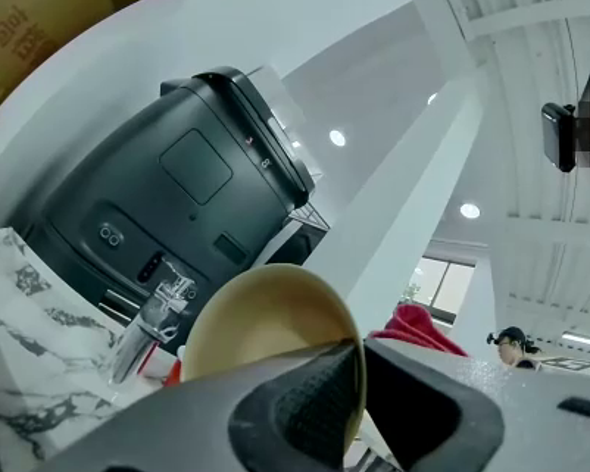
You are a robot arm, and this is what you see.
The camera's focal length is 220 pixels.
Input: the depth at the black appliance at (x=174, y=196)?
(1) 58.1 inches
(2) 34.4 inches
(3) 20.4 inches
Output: 3
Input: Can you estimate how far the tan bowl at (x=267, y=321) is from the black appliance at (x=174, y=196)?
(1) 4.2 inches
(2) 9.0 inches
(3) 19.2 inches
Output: 3
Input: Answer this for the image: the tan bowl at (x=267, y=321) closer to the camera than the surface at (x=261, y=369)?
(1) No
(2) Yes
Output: 1
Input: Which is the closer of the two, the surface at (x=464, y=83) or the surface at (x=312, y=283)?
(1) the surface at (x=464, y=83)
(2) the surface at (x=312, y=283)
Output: 2
